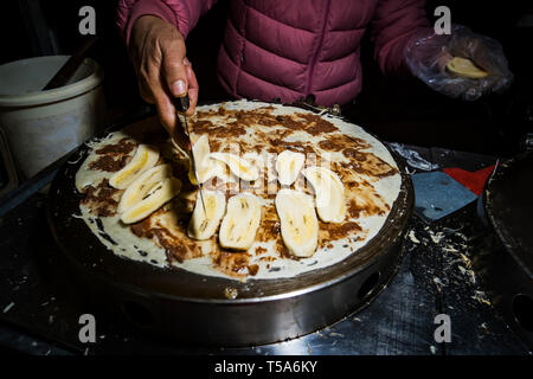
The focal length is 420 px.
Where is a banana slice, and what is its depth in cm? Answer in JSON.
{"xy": [297, 222], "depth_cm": 45.7}
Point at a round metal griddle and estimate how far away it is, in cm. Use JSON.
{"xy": [205, 295], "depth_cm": 38.1}
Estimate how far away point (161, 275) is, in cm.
39.9
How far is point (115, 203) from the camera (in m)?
0.48
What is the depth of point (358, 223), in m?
0.47
